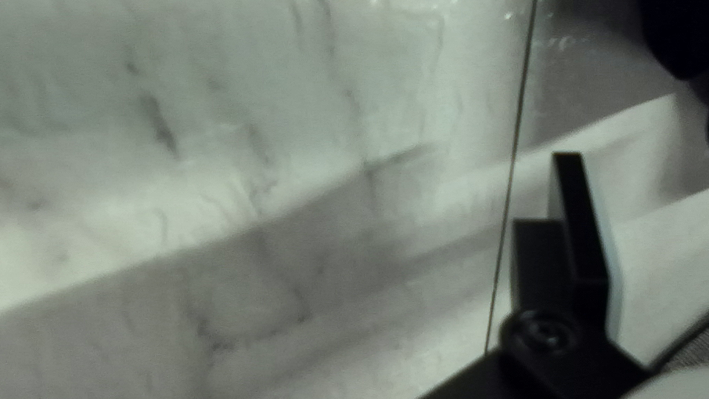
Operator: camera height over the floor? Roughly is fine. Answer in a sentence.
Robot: It's 109mm up.
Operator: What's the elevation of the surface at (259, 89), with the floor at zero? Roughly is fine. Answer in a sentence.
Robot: It's 0mm up.
